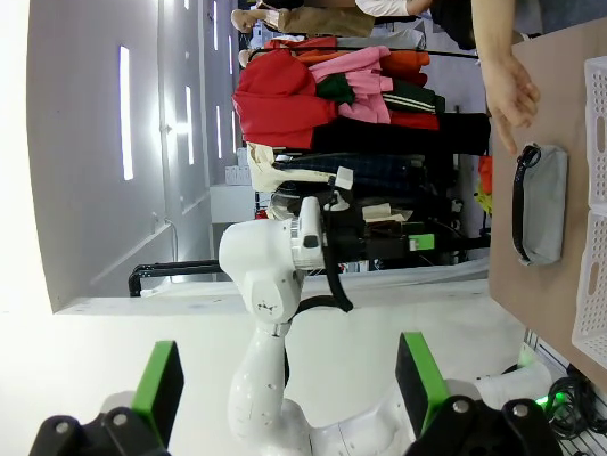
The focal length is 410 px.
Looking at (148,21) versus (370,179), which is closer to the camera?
(370,179)

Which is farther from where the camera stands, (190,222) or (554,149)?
(190,222)

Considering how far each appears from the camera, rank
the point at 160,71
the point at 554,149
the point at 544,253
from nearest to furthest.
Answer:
1. the point at 554,149
2. the point at 544,253
3. the point at 160,71

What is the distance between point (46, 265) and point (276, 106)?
1.379m

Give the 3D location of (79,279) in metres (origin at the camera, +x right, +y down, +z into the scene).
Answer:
(-1.286, 0.301, 2.124)

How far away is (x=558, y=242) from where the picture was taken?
26.17 inches

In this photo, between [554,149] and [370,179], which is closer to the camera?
[554,149]

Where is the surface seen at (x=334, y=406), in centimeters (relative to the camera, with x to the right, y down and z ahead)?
(16.4, 91.4, 198.8)

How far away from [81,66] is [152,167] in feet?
4.426

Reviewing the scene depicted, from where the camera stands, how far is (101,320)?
5.959 feet

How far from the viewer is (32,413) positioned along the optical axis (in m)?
1.922

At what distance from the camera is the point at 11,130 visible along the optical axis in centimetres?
159.4

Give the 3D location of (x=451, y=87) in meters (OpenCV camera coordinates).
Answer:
(1.143, -1.073, 2.915)

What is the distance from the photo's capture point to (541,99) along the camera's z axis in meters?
0.680

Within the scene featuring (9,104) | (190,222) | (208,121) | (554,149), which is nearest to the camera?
(554,149)

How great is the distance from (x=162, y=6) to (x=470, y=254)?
3.593 meters

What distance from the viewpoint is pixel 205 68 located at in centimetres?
514.2

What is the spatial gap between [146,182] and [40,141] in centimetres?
151.3

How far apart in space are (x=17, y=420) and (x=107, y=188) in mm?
1657

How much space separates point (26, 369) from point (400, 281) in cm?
215.8

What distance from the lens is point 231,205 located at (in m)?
5.345

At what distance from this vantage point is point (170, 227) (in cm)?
377.5

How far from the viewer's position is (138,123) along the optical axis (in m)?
3.072
